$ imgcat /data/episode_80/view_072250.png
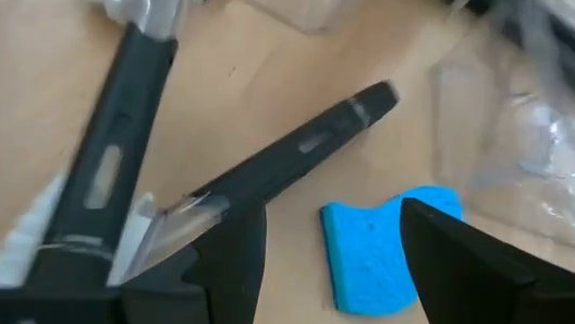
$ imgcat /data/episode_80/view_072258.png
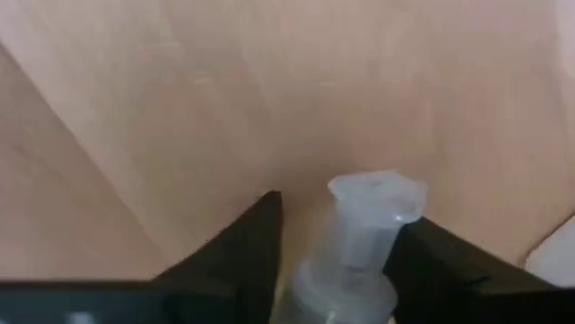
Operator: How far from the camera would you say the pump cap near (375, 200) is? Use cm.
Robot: 8.2 cm.
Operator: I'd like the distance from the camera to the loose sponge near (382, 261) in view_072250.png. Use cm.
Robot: 22.6 cm.
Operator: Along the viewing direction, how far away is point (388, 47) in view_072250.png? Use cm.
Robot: 34.0 cm.
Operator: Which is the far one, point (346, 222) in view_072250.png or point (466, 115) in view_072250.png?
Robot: Point (466, 115) in view_072250.png.
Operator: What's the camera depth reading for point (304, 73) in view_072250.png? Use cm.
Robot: 28.6 cm.
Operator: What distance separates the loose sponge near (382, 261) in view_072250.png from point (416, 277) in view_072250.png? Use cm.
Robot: 14.2 cm.
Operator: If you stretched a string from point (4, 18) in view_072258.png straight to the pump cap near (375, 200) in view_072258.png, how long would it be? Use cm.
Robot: 9.1 cm.
